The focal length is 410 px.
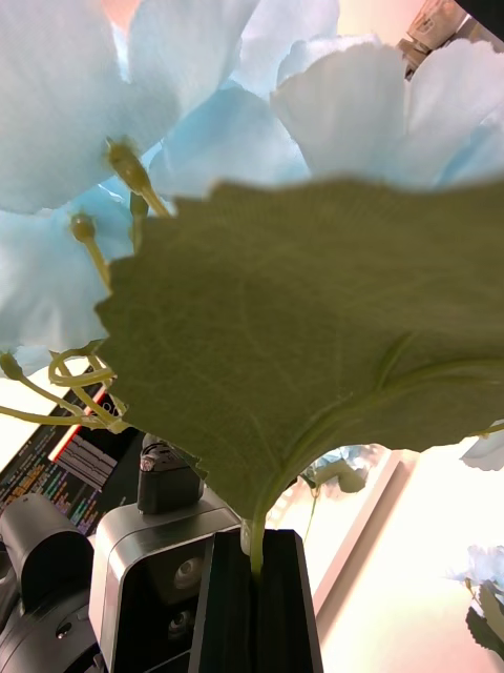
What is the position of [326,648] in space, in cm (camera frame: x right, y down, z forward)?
(10.7, 41.8, 55.0)

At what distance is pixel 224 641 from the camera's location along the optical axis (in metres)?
0.078

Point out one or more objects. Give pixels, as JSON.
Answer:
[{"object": "broad green leaf", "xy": [306, 335]}]

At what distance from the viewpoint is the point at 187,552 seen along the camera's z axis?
11.4 cm

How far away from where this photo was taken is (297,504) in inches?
31.83

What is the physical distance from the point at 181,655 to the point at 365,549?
541 millimetres

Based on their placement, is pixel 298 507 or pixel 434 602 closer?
pixel 434 602

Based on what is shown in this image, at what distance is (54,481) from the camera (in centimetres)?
175.0

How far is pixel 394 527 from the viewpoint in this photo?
56.6cm

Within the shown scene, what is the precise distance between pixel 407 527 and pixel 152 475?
532mm

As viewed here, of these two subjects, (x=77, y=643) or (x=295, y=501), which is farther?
(x=295, y=501)

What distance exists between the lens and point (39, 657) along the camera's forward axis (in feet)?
0.523

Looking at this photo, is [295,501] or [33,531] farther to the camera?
[295,501]

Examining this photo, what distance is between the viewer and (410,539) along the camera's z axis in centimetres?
52.8

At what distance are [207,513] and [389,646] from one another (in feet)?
1.597

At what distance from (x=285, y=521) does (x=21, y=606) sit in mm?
687

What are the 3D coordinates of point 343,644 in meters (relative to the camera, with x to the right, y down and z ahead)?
(0.125, 0.394, 0.526)

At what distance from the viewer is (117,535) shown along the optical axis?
0.113m
